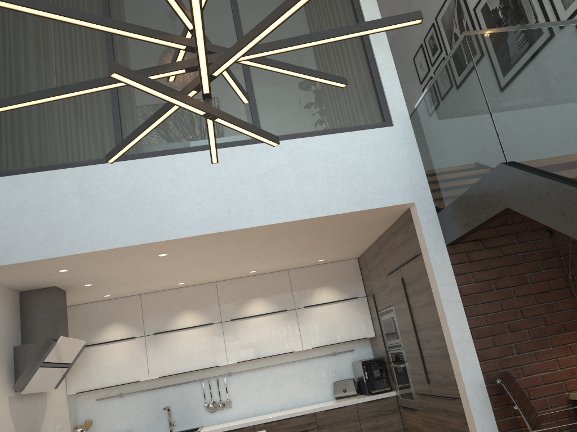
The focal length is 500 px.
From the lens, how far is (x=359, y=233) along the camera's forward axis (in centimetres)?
480

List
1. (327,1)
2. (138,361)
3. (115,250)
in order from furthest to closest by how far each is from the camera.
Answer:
(138,361)
(327,1)
(115,250)

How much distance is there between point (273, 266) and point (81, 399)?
2618mm

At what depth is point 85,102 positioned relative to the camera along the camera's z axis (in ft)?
13.6

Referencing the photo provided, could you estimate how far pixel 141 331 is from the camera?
5.58 metres

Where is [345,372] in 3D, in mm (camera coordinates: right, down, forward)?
(682, 1865, 5959)

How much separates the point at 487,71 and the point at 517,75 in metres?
0.31

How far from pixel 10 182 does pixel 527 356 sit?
4165 mm

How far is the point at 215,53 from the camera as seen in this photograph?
1376 mm

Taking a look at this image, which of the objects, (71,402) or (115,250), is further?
(71,402)

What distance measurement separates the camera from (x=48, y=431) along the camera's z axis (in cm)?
470

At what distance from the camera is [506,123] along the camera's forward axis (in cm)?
304

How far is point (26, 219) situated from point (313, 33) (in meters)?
3.21

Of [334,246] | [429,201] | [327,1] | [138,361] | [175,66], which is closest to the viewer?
[175,66]

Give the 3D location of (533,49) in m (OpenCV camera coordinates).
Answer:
(1.32, -0.90, 2.70)

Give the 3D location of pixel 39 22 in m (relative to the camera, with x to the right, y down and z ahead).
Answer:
(-2.15, -1.68, 4.33)

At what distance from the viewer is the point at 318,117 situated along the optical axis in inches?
169

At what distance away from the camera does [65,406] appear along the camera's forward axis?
5.24 metres

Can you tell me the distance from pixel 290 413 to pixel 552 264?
2934 mm

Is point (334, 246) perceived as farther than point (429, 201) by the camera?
Yes

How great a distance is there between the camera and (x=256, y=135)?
1.45 meters

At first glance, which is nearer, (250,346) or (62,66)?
(62,66)

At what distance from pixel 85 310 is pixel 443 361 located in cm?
385
